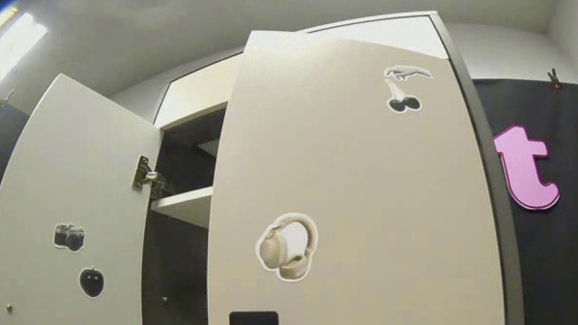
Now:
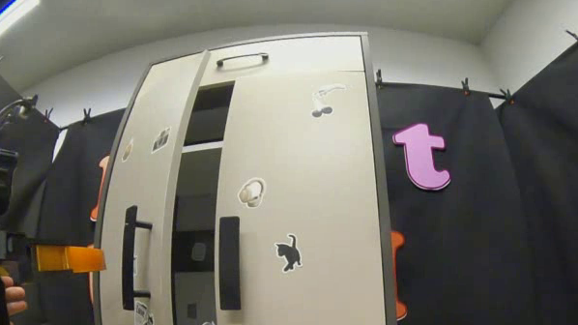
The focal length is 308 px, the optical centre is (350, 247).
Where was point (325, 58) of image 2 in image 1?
[394, 42]
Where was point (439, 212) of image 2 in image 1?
[549, 237]
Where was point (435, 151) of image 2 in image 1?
[538, 160]
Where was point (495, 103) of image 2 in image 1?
out of view
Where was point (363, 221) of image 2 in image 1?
[487, 297]
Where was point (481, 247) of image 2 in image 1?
out of view
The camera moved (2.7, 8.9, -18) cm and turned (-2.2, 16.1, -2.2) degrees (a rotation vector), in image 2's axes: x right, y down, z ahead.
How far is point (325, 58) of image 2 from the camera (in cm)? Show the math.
In image 1: (394, 42)
Lens distortion: too large to triangulate
Depth ≈ 53.8 cm
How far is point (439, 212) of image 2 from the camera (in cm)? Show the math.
In image 1: (549, 237)
Lens distortion: too large to triangulate
Depth ≈ 98.5 cm
